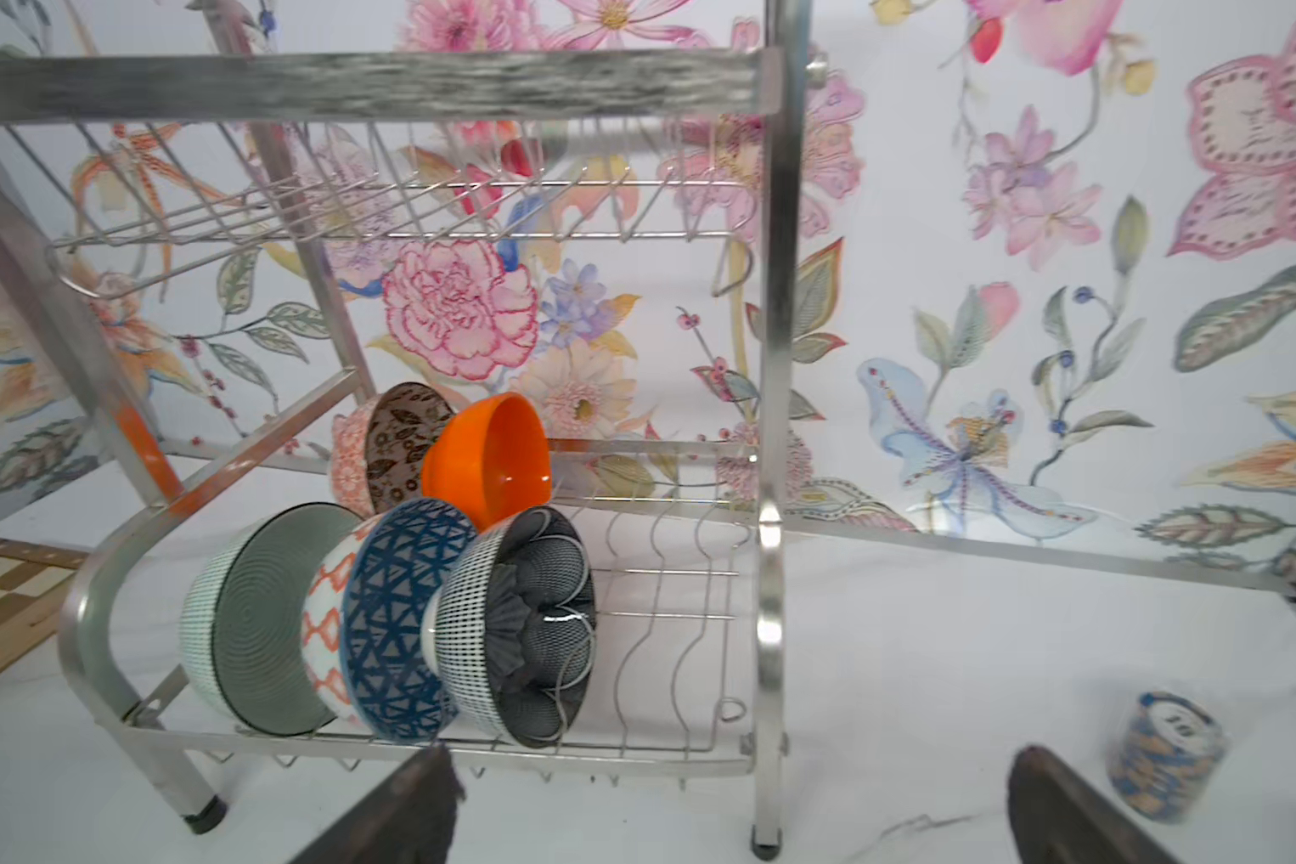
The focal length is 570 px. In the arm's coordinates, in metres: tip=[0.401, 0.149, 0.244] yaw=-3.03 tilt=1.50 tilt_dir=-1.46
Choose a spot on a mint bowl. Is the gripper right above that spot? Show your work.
Mint bowl: pixel (272, 618)
Going straight down, the gripper lands: below the picture
Gap right in the picture ~ -0.229 m
Gap up in the picture ~ 0.148 m
Picture right, in the arm's axes = (cos(yaw), sin(yaw)) = (cos(-3.03), sin(-3.03)) = (-0.994, -0.111)
Picture up, in the arm's axes = (-sin(yaw), cos(yaw)) = (0.111, -0.994)
Move = gap right * picture right + gap up * picture up = -0.229 * (-0.994, -0.111) + 0.148 * (0.111, -0.994) = (0.244, -0.122) m
New position = tip + move = (0.401, 0.149) + (0.244, -0.122) = (0.645, 0.027) m
Length of the move = sqrt(0.244**2 + (-0.122)**2) = 0.273 m
Lined up (within 0.02 m)? 0.273 >= 0.02, so no
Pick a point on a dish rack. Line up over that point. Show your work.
Dish rack: pixel (777, 325)
Going straight down, the gripper lands: below the picture
Gap right in the picture ~ 0.018 m
Gap up in the picture ~ 0.163 m
Picture right, in the arm's axes = (cos(yaw), sin(yaw)) = (cos(-3.03), sin(-3.03)) = (-0.994, -0.111)
Picture up, in the arm's axes = (-sin(yaw), cos(yaw)) = (0.111, -0.994)
Move = gap right * picture right + gap up * picture up = 0.018 * (-0.994, -0.111) + 0.163 * (0.111, -0.994) = (0.000, -0.164) m
New position = tip + move = (0.401, 0.149) + (0.000, -0.164) = (0.401, -0.015) m
Length of the move = sqrt(0.000**2 + (-0.164)**2) = 0.164 m
Lined up already (within 0.02 m)? 0.164 >= 0.02, so no
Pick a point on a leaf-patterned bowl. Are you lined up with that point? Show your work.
Leaf-patterned bowl: pixel (395, 448)
Going straight down, the gripper lands: below the picture
Gap right in the picture ~ -0.257 m
Gap up in the picture ~ 0.320 m
Picture right, in the arm's axes = (cos(yaw), sin(yaw)) = (cos(-3.03), sin(-3.03)) = (-0.994, -0.111)
Picture up, in the arm's axes = (-sin(yaw), cos(yaw)) = (0.111, -0.994)
Move = gap right * picture right + gap up * picture up = -0.257 * (-0.994, -0.111) + 0.320 * (0.111, -0.994) = (0.291, -0.290) m
New position = tip + move = (0.401, 0.149) + (0.291, -0.290) = (0.692, -0.141) m
Length of the move = sqrt(0.291**2 + (-0.290)**2) = 0.411 m
Lined up (within 0.02 m)? 0.411 >= 0.02, so no
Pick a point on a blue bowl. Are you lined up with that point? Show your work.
Blue bowl: pixel (395, 614)
Going straight down, the gripper lands: below the picture
Gap right in the picture ~ -0.158 m
Gap up in the picture ~ 0.137 m
Picture right, in the arm's axes = (cos(yaw), sin(yaw)) = (cos(-3.03), sin(-3.03)) = (-0.994, -0.111)
Picture up, in the arm's axes = (-sin(yaw), cos(yaw)) = (0.111, -0.994)
Move = gap right * picture right + gap up * picture up = -0.158 * (-0.994, -0.111) + 0.137 * (0.111, -0.994) = (0.172, -0.119) m
New position = tip + move = (0.401, 0.149) + (0.172, -0.119) = (0.573, 0.030) m
Length of the move = sqrt(0.172**2 + (-0.119)**2) = 0.209 m
Lined up (within 0.02 m)? 0.209 >= 0.02, so no
